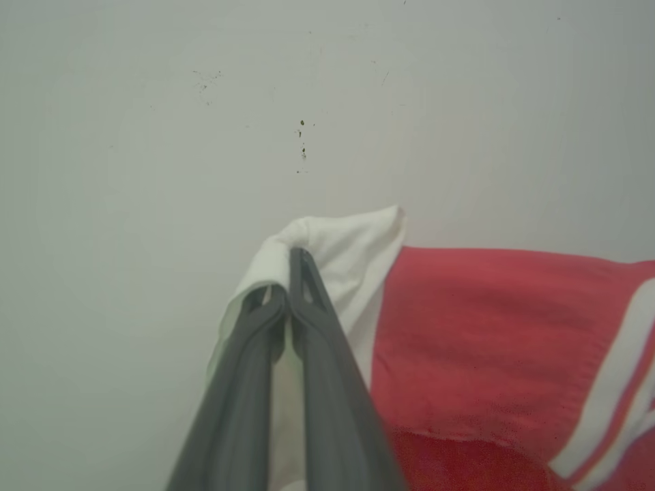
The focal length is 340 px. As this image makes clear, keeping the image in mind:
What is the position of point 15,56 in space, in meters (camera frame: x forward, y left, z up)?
(0.184, 0.196, 0.119)

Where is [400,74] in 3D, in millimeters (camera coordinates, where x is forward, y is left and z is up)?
(228, -50, 117)

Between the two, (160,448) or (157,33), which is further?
(160,448)

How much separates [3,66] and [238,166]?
0.160 metres

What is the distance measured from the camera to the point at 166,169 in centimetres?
23.5

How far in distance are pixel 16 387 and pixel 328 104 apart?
0.368 meters

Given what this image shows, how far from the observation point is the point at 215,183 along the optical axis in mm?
244

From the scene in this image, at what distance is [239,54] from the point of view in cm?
21.8

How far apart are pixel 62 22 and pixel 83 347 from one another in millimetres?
263

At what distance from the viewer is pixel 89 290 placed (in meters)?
0.288

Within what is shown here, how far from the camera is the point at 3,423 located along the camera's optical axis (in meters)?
0.276

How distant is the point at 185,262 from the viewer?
0.890ft

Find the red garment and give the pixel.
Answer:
(482, 341)

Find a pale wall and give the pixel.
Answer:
(141, 136)

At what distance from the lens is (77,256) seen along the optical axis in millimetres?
285

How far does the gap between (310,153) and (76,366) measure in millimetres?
288

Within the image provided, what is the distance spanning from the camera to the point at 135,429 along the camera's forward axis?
28.9 cm

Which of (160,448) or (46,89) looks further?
(160,448)
